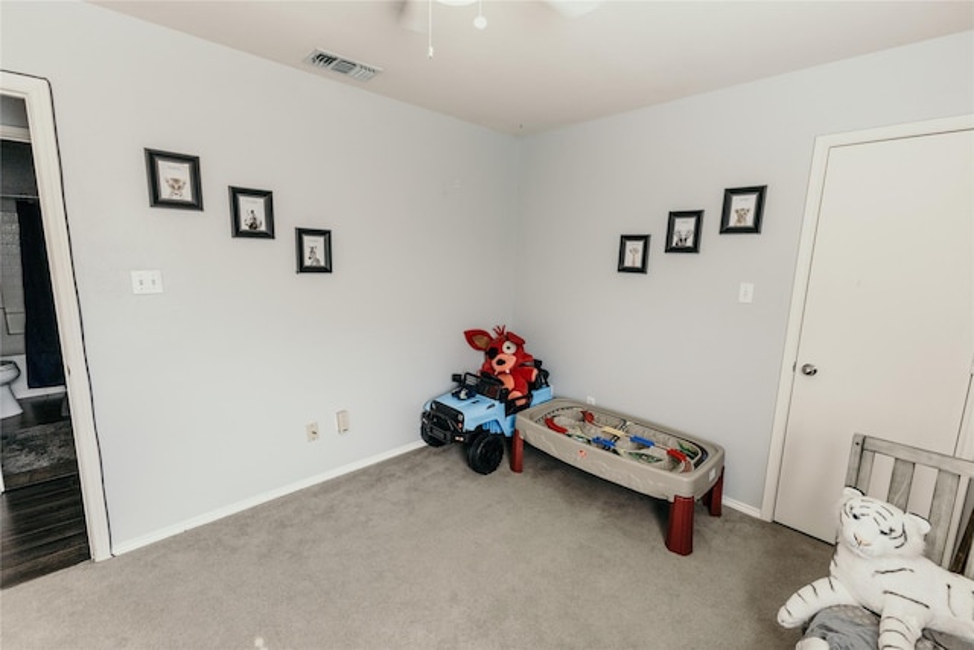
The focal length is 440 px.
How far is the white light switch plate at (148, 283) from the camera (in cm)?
200.6
